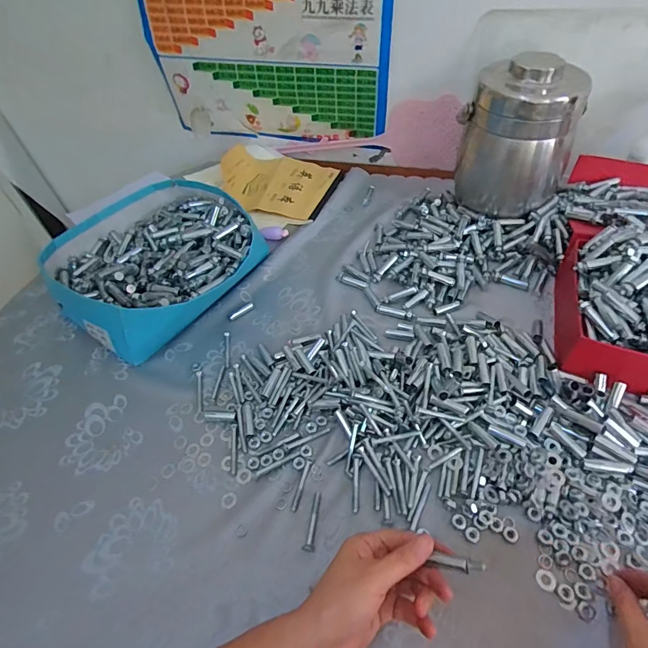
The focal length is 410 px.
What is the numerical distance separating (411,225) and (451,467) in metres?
0.410

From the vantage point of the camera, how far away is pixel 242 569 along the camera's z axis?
0.396m

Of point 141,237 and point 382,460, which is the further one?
point 141,237

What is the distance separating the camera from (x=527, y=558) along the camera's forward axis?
38.0cm

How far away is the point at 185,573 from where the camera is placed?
395mm

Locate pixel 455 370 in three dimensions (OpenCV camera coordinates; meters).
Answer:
(0.151, 0.053, 0.470)

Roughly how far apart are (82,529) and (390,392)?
1.135 ft

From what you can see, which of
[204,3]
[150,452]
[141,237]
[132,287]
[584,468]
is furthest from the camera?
[204,3]

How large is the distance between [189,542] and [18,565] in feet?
0.543

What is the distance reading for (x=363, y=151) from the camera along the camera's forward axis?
2.839 ft

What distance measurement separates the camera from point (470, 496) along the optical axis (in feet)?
1.353

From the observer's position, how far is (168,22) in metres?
0.756

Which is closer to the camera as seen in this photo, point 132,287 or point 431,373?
point 431,373

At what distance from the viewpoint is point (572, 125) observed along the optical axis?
56.6cm

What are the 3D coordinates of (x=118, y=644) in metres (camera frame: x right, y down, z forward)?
(-0.179, 0.279, 0.366)

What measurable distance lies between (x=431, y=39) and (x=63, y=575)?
871 mm

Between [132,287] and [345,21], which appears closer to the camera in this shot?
[132,287]

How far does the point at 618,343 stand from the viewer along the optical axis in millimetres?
444

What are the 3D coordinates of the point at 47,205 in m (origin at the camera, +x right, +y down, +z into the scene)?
(-0.832, -0.358, 1.242)

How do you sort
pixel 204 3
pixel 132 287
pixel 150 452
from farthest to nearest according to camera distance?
pixel 204 3 > pixel 132 287 > pixel 150 452

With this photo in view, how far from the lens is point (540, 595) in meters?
0.363

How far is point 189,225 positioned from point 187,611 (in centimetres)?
49.4

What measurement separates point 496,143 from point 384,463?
18.96 inches
